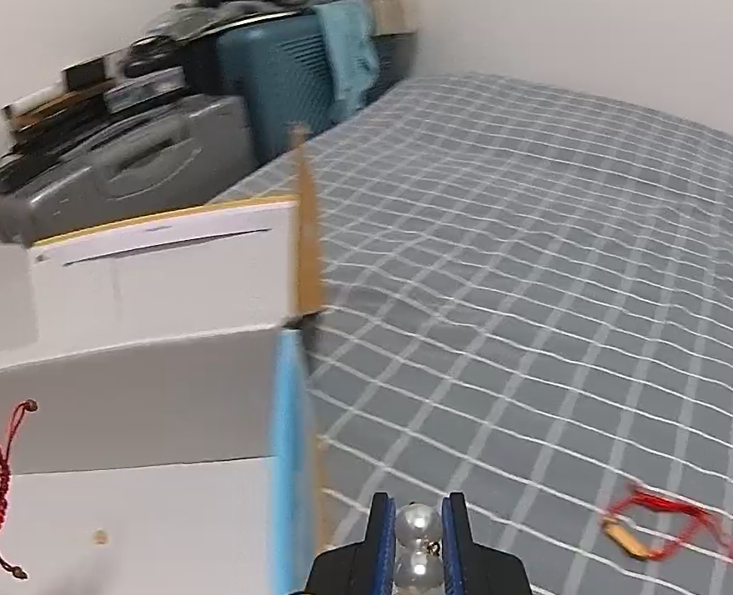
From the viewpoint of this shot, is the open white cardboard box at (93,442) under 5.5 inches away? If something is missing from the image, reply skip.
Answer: No.
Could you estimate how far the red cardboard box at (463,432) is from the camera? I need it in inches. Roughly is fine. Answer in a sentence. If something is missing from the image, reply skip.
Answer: skip
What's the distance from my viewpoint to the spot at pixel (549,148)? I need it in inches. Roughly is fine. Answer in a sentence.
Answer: The camera sees the spot at pixel (549,148) at a depth of 33 inches.
